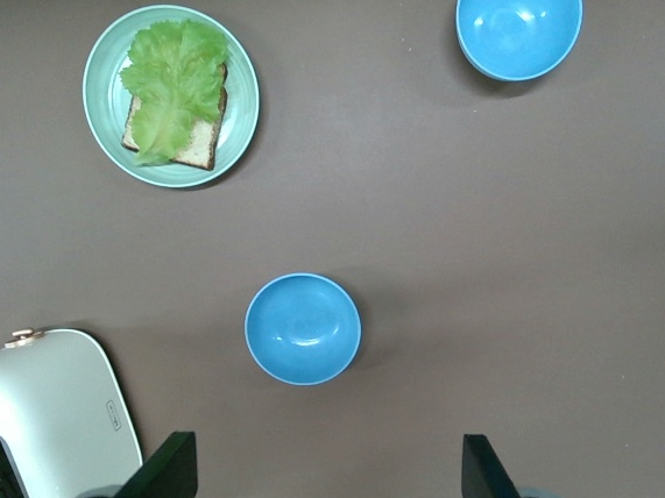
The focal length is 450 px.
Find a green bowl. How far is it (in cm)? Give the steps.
Position in the image: (106, 99)
Edge pixels: (83, 95), (259, 95)
Size in the image = 259 − 83 = 176 px
Actual size ≈ 19.9 cm
Depth = focal length × actual size ÷ size in the image = 450 × 19.9 ÷ 176 = 50.9 cm
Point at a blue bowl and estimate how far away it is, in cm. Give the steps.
Position in the image: (515, 33)
Edge pixels: (458, 35), (577, 35)
Size in the image = 577 − 458 = 119 px
Actual size ≈ 12.8 cm
Depth = focal length × actual size ÷ size in the image = 450 × 12.8 ÷ 119 = 48.4 cm
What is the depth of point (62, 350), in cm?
52.1
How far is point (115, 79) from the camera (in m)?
0.52
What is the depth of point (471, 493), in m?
0.14
